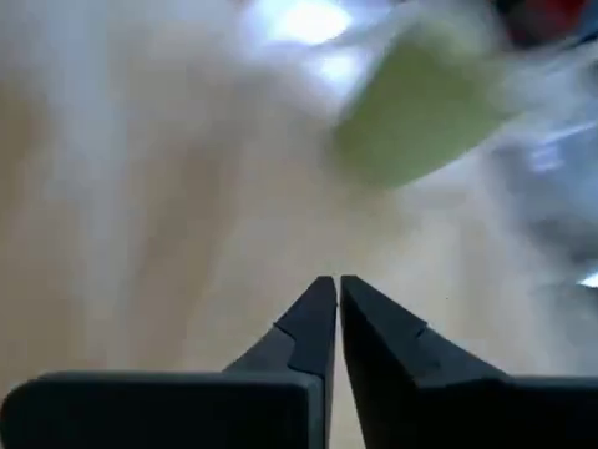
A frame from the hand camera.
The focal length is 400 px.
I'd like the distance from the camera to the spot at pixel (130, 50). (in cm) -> 22.3
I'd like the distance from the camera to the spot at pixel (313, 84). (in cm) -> 31.2
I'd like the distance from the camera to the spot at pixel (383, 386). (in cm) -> 6.6
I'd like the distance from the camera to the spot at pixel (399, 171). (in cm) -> 29.1
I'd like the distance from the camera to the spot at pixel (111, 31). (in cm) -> 22.2
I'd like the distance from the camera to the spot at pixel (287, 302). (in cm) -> 19.7
